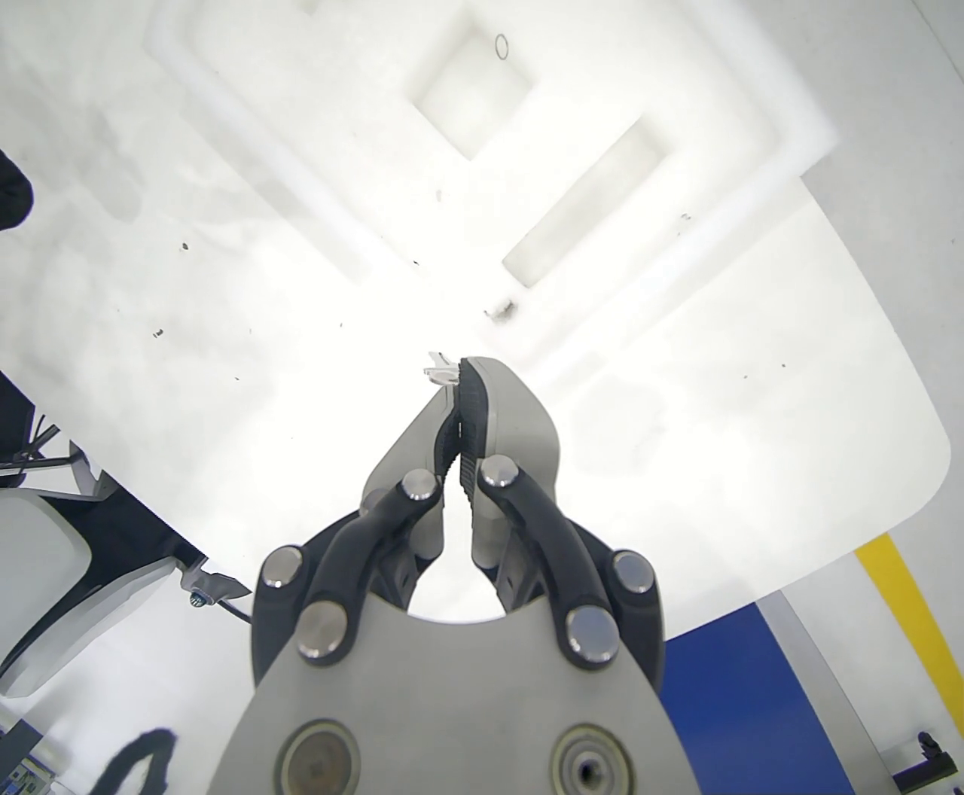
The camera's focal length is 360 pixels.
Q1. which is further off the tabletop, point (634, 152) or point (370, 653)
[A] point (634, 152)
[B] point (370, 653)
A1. [B] point (370, 653)

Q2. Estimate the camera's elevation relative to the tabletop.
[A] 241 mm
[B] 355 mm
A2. [A] 241 mm

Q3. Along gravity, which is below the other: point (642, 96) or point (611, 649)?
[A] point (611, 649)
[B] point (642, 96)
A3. [B] point (642, 96)

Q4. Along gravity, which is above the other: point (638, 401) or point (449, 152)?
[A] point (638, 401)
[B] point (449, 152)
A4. [B] point (449, 152)

